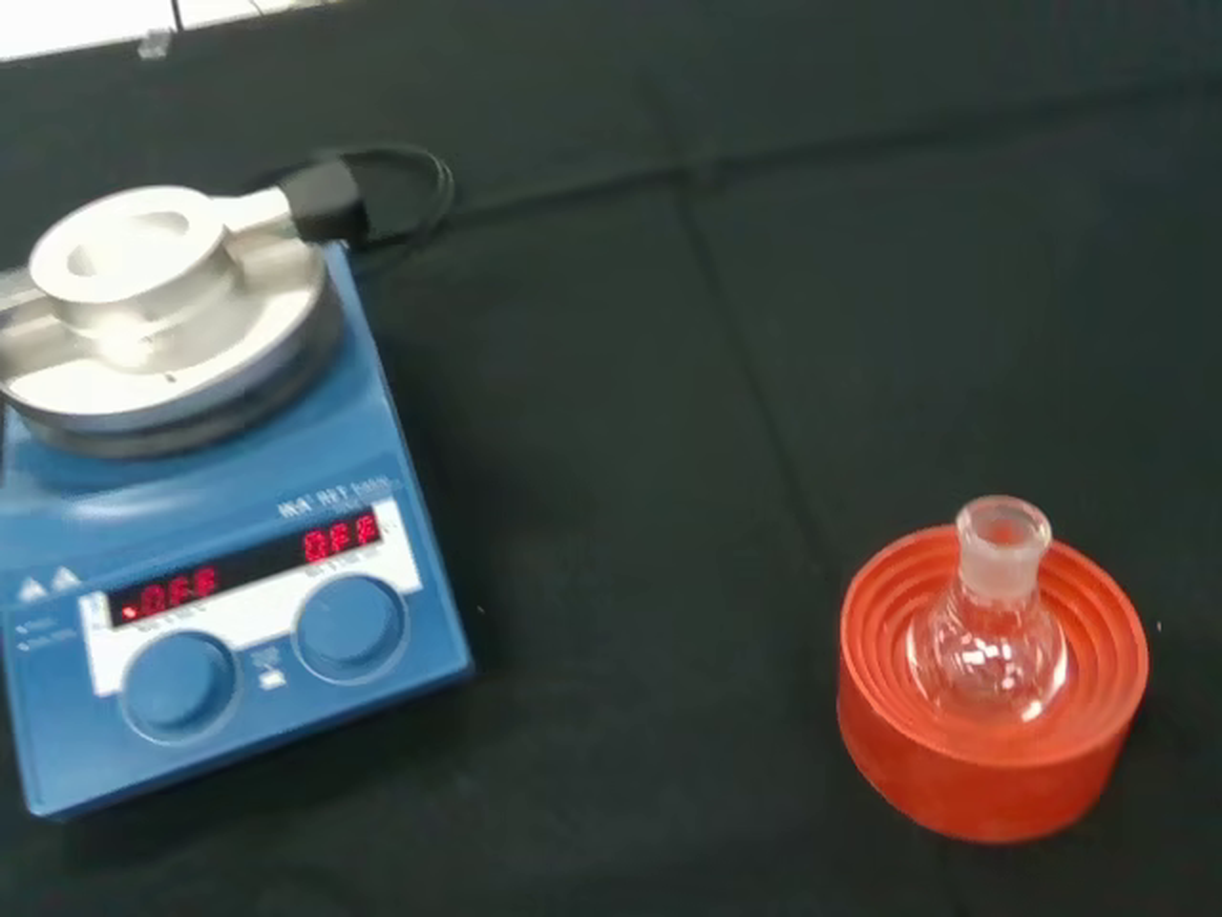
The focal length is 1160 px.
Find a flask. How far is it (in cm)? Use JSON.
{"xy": [991, 642], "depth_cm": 37.0}
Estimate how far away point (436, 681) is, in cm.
42.4
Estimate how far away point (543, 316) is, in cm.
60.2
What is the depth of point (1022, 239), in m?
0.604
